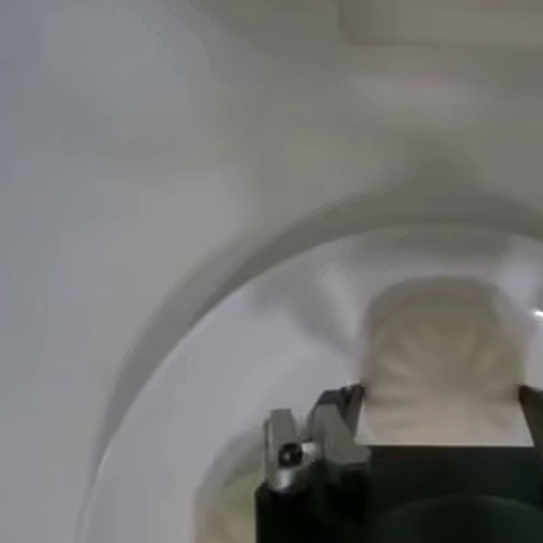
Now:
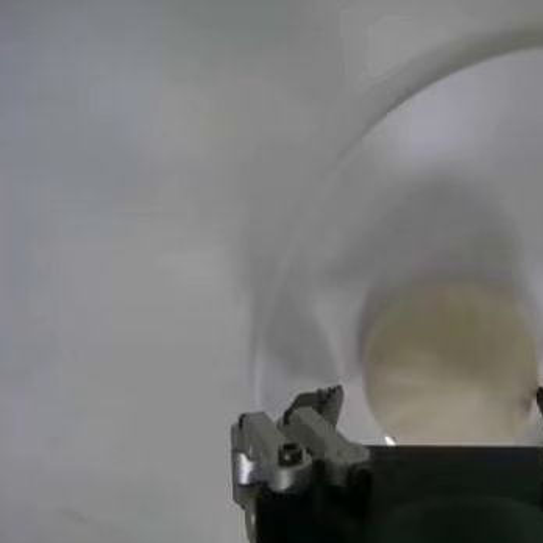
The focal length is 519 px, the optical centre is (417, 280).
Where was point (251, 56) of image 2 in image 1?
[81, 225]
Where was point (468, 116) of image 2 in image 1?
[303, 296]
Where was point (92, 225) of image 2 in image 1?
out of view
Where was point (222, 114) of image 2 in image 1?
[49, 286]
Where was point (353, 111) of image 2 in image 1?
[191, 279]
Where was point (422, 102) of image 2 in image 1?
[251, 288]
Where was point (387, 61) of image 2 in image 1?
[228, 226]
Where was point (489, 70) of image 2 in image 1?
[322, 253]
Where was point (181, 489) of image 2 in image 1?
out of view
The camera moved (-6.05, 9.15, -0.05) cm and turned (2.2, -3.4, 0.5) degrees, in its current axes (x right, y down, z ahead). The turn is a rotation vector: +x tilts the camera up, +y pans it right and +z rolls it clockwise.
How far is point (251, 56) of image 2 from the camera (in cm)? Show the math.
In image 1: (81, 225)
Lens distortion: small
Without the rotation = (81, 225) rotated by (-2.2, 3.4, -0.5) degrees = (124, 249)
Parallax in y = 249 - 56 = 193 px
Pixels from centre = 249 - 280 = -31 px
Depth = (focal length · move down - pixels from centre · move ahead) / parallax = (519 · 9.15 - (-31) · (-0.05)) / 193 = (4748.85 - 1.55) / 193 = 4747.3 / 193 = 24.6 cm
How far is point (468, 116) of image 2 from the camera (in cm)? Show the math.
In image 1: (303, 296)
Lens distortion: small
Without the rotation = (303, 296) rotated by (-2.2, 3.4, -0.5) degrees = (335, 317)
Parallax in y = 317 - 116 = 201 px
Pixels from centre = 317 - 280 = 37 px
Depth = (focal length · move down - pixels from centre · move ahead) / parallax = (519 · 9.15 - 37 · (-0.05)) / 201 = (4748.85 - (-1.85)) / 201 = 4750.7 / 201 = 23.6 cm
